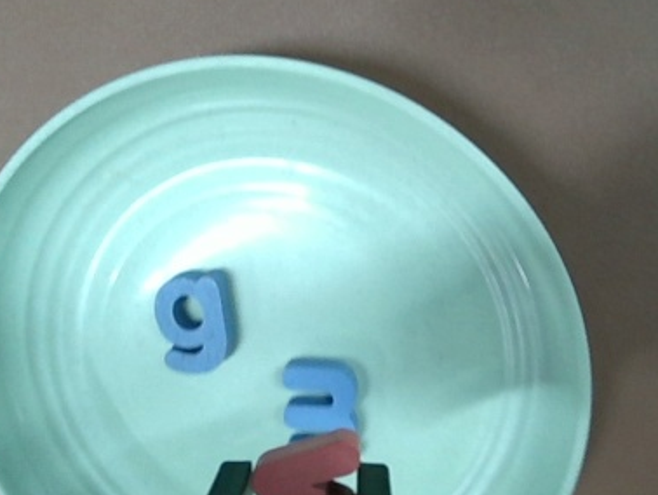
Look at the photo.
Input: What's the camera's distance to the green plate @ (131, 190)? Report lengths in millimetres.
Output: Around 219 mm
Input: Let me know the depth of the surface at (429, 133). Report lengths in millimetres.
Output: Around 182 mm
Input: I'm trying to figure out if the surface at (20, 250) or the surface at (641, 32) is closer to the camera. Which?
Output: The surface at (641, 32)
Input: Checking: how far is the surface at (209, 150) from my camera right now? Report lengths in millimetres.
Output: Around 211 mm
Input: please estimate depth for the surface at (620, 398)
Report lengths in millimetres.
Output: Around 213 mm
